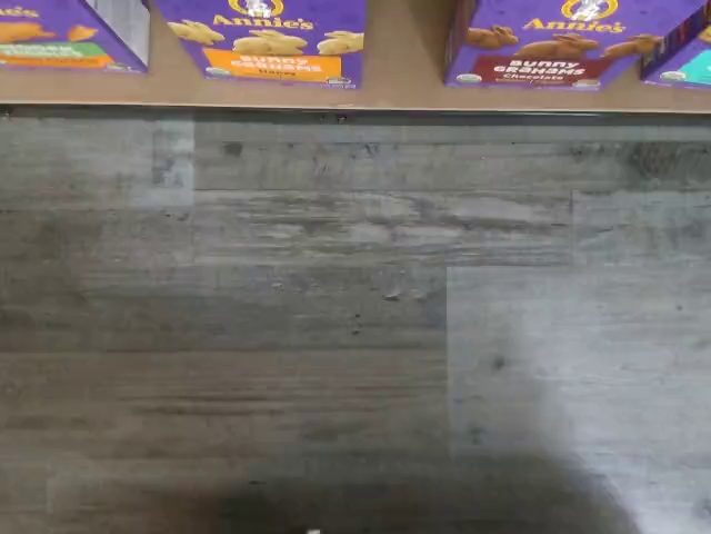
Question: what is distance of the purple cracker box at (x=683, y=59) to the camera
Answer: 540 mm.

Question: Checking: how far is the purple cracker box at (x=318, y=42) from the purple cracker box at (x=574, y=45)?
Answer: 184 mm.

